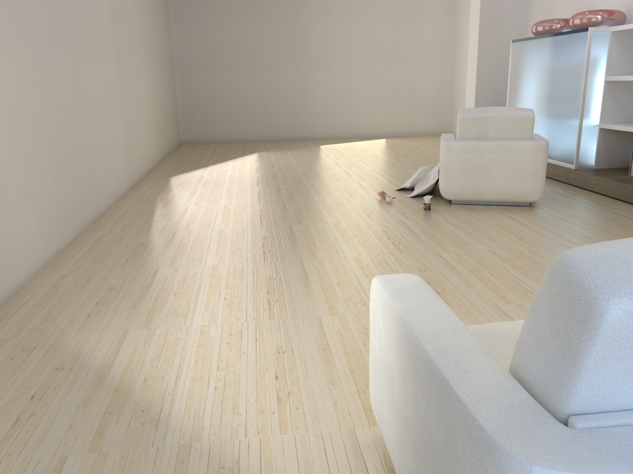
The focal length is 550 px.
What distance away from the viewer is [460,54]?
1037 cm

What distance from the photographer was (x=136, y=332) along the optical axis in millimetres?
2526

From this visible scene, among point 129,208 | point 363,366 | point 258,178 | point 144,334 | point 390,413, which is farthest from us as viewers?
point 258,178

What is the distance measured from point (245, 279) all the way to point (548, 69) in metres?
4.69

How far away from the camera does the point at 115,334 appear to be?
251cm

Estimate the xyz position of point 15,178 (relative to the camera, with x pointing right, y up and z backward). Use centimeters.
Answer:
(-172, 34, -314)

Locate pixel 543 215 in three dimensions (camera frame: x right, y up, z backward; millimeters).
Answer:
(1873, 181, -4531)

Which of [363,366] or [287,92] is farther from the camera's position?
[287,92]

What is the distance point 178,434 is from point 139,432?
13 centimetres

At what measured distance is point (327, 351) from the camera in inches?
91.1

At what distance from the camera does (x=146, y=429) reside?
1.82 meters

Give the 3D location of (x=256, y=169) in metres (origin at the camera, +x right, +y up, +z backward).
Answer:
(-0.80, 0.90, -7.26)

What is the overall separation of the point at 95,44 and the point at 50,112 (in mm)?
1512

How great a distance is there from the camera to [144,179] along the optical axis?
663 centimetres

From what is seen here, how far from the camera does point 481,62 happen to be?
7.93m

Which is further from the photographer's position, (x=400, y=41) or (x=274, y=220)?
(x=400, y=41)

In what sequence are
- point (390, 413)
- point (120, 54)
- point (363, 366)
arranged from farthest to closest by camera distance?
point (120, 54), point (363, 366), point (390, 413)

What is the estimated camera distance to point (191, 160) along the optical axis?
8280 mm

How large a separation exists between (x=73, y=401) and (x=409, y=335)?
139 centimetres

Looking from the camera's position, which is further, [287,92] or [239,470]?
[287,92]

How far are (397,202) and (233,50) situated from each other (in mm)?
6509

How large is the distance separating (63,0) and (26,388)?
3.24 meters

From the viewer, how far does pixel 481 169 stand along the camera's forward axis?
4740mm
